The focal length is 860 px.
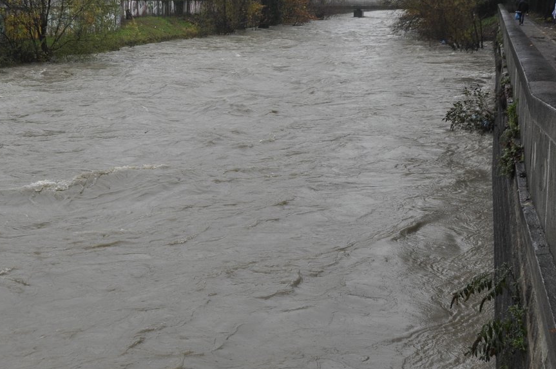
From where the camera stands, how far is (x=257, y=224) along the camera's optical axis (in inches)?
425

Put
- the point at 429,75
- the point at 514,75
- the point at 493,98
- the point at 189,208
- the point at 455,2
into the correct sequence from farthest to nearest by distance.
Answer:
the point at 455,2 > the point at 429,75 > the point at 493,98 > the point at 514,75 > the point at 189,208

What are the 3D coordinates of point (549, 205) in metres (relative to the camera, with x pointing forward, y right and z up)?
(5.38, 1.61, -0.12)

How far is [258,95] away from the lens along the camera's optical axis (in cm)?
2320

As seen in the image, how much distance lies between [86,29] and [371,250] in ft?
83.1

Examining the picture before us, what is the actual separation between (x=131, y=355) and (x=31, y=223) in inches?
168

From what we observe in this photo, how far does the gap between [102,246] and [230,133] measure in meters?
7.71

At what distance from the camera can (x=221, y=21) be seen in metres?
52.1

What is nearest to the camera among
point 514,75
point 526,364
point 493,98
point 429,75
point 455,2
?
point 526,364

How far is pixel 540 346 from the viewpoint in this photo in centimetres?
442

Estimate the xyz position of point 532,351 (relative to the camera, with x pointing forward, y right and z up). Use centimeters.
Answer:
(478, 133, -87)

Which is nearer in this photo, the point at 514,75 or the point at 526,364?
the point at 526,364

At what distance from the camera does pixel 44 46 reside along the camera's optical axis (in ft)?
105

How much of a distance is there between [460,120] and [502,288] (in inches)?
454

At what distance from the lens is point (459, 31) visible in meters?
40.3

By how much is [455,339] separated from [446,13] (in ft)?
116

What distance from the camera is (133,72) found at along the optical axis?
94.7ft

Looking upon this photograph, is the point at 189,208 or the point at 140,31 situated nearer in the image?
the point at 189,208

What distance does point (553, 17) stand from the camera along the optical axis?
136 ft

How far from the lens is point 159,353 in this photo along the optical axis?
7096 mm

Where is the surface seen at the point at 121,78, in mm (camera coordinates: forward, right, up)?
(27148, -4997, 3393)

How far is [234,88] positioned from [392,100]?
4.83 metres
